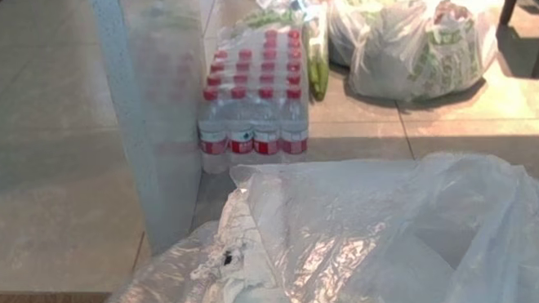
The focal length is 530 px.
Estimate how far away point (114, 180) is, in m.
1.312
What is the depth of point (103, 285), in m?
1.038
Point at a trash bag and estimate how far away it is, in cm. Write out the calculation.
Pixel: (427, 47)
Edge pixels: (354, 52), (496, 45)
Apparent size = √((496 − 354)² + (52 − 45)²) = 142 px
Actual size ≈ 39.4 cm
Depth = focal length × actual size ÷ apparent size = 530 × 39.4 ÷ 142 = 147.1 cm
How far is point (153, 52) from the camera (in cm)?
84.0
